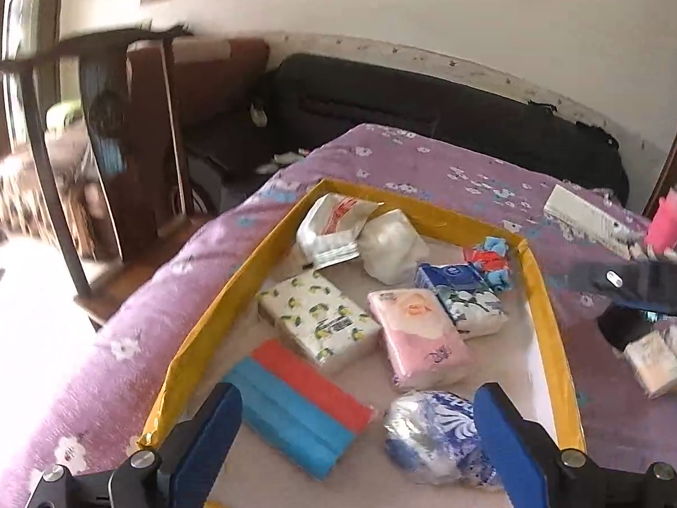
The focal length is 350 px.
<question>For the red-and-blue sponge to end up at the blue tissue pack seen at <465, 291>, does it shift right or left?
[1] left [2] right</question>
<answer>2</answer>
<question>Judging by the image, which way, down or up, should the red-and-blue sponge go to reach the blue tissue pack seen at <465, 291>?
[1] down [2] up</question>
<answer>2</answer>
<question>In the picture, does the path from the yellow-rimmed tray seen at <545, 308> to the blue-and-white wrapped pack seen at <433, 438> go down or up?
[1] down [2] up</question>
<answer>1</answer>
